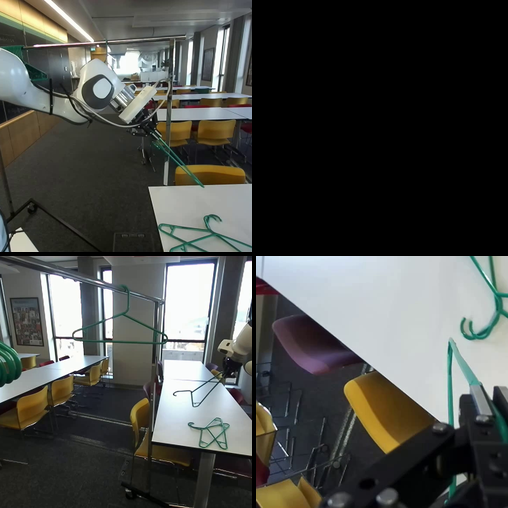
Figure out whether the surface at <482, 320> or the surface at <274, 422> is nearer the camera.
surface at <482, 320>
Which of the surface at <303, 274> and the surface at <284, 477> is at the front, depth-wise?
surface at <303, 274>
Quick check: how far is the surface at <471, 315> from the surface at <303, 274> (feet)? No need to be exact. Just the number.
3
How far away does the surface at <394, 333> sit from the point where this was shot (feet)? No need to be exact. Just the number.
3
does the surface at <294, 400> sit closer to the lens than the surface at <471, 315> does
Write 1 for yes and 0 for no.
0
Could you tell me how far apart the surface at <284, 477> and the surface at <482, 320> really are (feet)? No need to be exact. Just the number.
11
